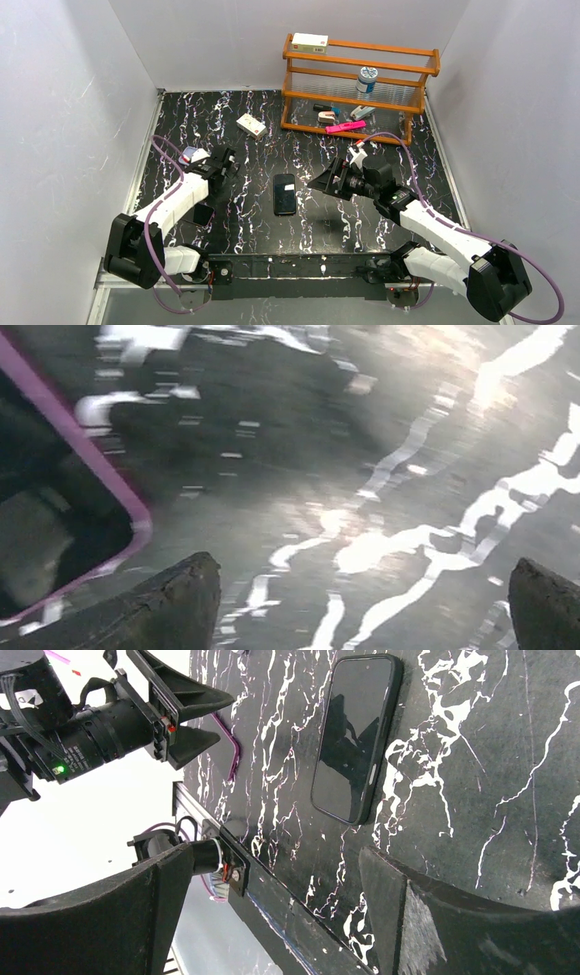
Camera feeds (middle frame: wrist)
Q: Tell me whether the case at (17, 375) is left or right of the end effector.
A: Left.
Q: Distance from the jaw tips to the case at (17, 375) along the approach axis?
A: 0.047 m.
